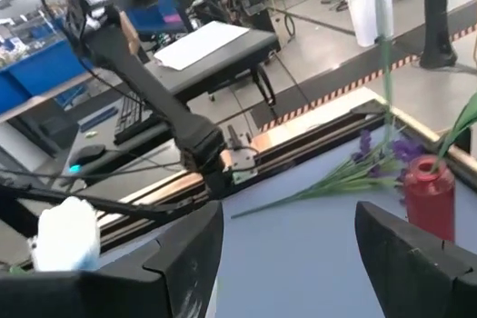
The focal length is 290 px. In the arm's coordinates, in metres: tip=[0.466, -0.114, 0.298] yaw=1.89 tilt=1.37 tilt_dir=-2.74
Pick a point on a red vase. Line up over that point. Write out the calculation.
Red vase: pixel (430, 195)
Spot straight below the gripper: below the picture
Offset right in the picture ≈ 0.109 m
Offset up in the picture ≈ 0.160 m
Picture right, in the arm's axes = (cos(yaw), sin(yaw)) = (cos(1.89), sin(1.89)) = (-0.314, 0.949)
Picture up, in the arm's axes = (-sin(yaw), cos(yaw)) = (-0.949, -0.314)
Move = offset right × picture right + offset up × picture up = 0.109 × (-0.314, 0.949) + 0.160 × (-0.949, -0.314) = (-0.186, 0.053) m
Goal = tip + move = (0.466, -0.114) + (-0.186, 0.053) = (0.280, -0.061) m
Length of the move = √((-0.186)² + 0.053²) = 0.193 m
Lined up to begin with (within 0.02 m)? 0.193 ≥ 0.02, so no
